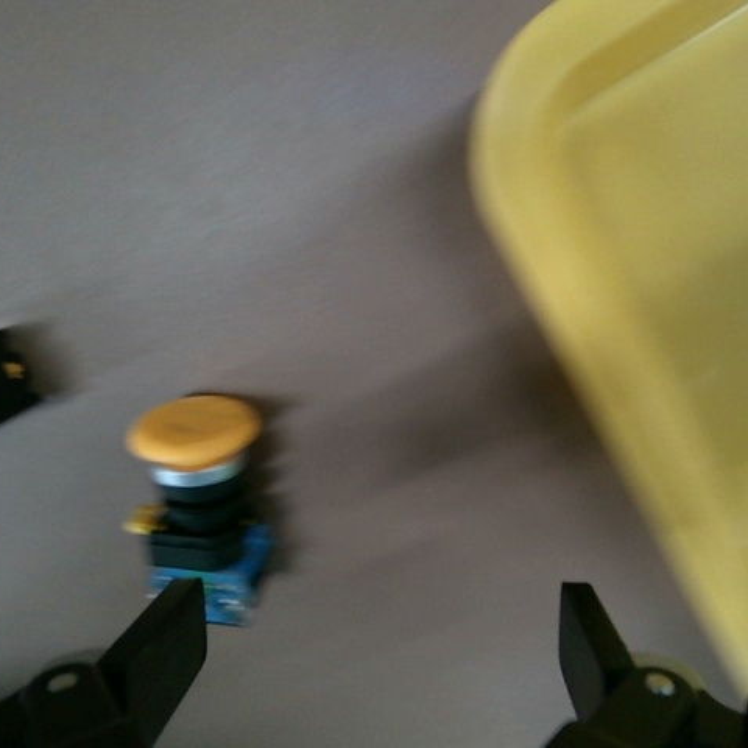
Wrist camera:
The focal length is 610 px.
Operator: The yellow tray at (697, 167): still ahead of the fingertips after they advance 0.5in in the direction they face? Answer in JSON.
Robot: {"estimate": true}
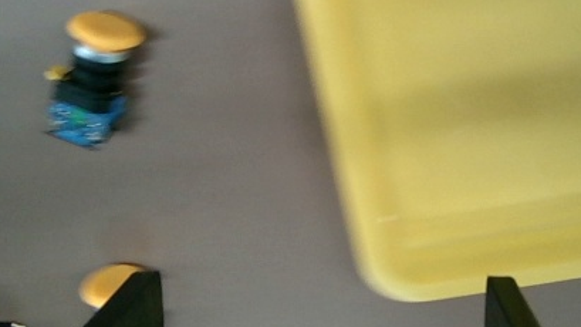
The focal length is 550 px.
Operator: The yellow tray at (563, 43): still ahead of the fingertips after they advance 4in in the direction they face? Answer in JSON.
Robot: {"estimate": true}
